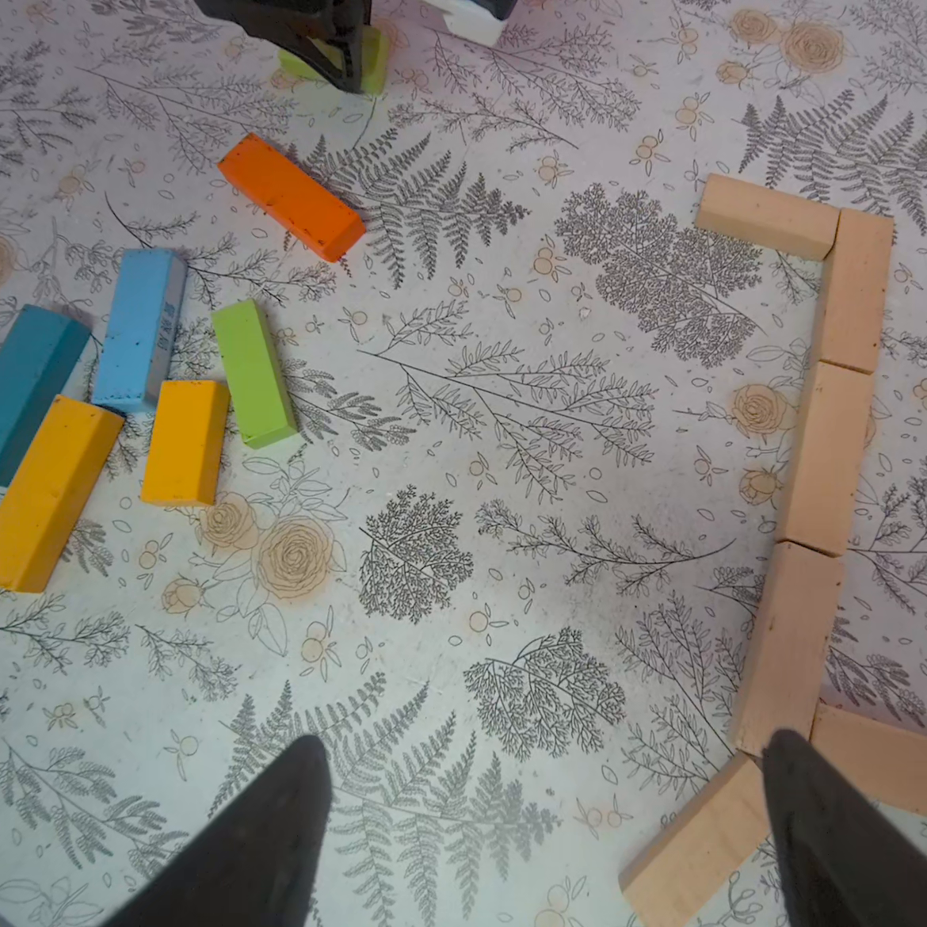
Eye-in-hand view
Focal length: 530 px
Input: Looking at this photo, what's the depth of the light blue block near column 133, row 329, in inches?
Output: 11.4 in
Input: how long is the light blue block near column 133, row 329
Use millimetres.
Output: 90 mm
